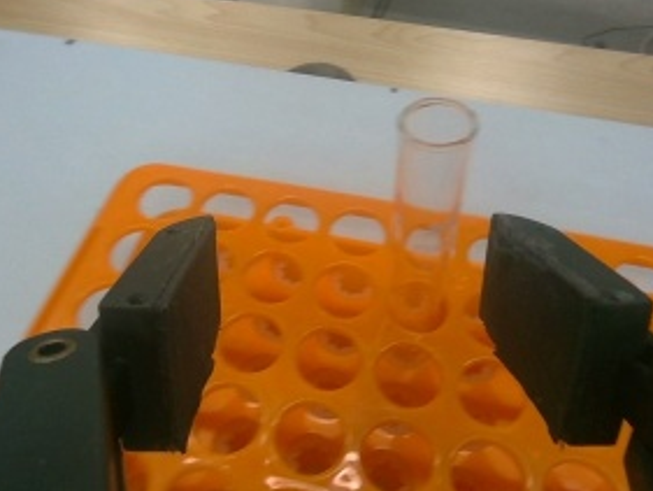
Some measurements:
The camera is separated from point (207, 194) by 17.5 cm.
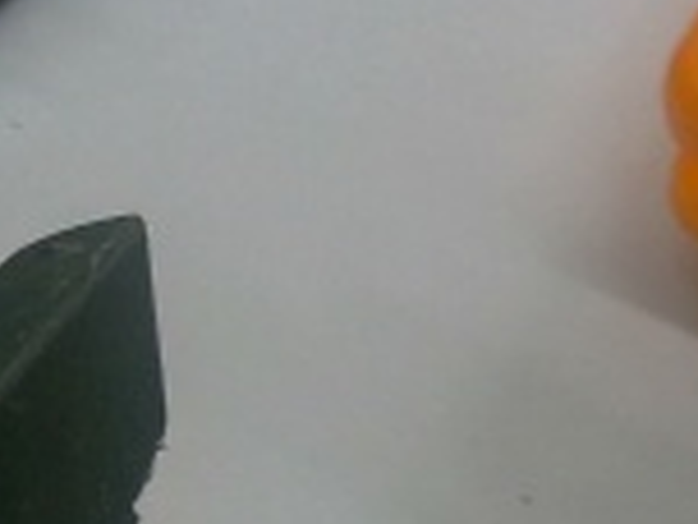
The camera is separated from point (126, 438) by 9.2 cm.
